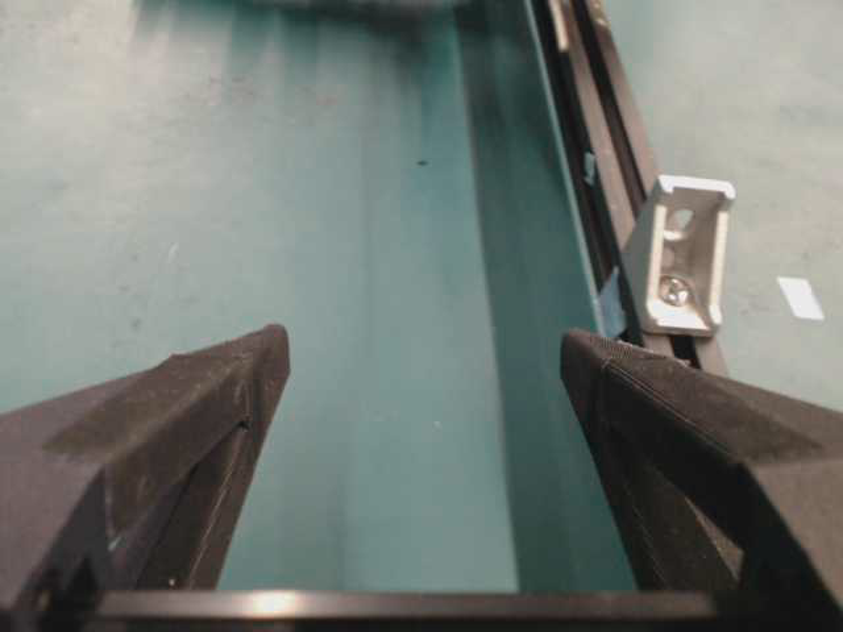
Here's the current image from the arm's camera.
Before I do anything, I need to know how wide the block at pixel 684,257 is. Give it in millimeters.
26 mm.
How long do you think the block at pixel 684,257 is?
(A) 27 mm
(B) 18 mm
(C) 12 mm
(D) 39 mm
(D) 39 mm
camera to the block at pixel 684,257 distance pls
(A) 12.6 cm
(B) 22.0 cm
(B) 22.0 cm
